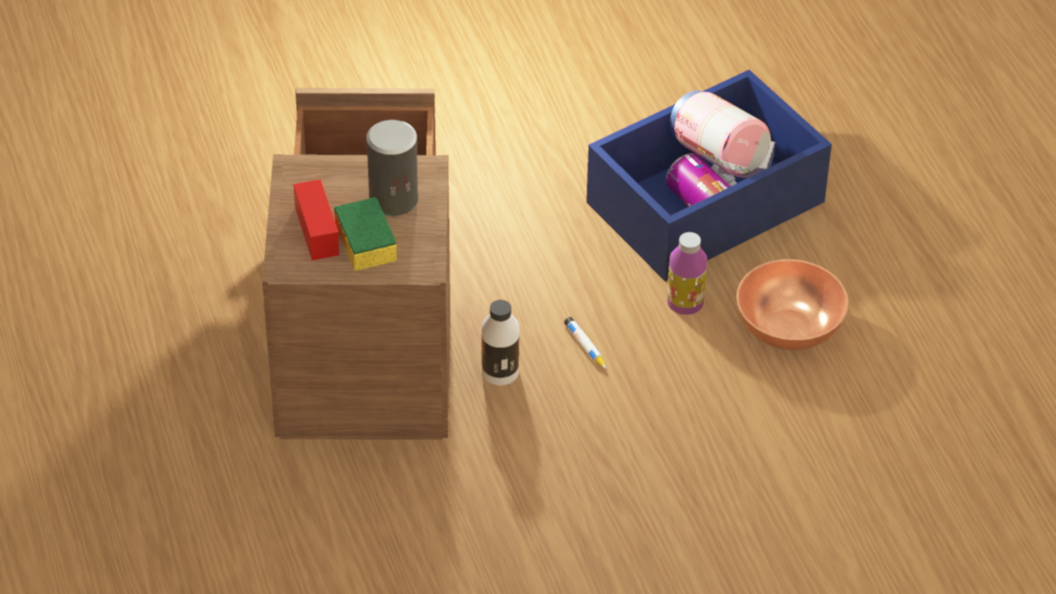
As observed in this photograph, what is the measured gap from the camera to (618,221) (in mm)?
4159

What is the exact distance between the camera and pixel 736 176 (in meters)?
4.19

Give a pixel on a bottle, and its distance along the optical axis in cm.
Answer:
[687, 275], 400.7 cm

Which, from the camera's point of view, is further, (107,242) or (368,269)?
(107,242)

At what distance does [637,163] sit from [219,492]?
0.85 meters

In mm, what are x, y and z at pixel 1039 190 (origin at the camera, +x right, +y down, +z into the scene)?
(776, -161, 4253)

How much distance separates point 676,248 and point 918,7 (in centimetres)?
78.5

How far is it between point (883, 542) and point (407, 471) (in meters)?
0.66

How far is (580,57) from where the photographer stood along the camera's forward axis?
445.3cm

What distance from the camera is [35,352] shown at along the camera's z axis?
4.00 metres

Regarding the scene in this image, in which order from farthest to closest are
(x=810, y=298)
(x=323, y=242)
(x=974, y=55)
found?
(x=974, y=55) → (x=810, y=298) → (x=323, y=242)

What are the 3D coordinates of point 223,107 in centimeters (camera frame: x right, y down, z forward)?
(-47.3, -29.5, 436.2)

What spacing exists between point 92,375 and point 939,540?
1.21 meters

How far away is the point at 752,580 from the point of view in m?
3.73

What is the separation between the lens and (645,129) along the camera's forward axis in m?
4.18

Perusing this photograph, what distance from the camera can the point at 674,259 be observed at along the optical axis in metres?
4.01

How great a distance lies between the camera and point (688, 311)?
159.88 inches

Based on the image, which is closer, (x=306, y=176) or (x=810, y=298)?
(x=306, y=176)

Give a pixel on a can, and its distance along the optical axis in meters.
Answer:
[393, 167], 3.687 meters
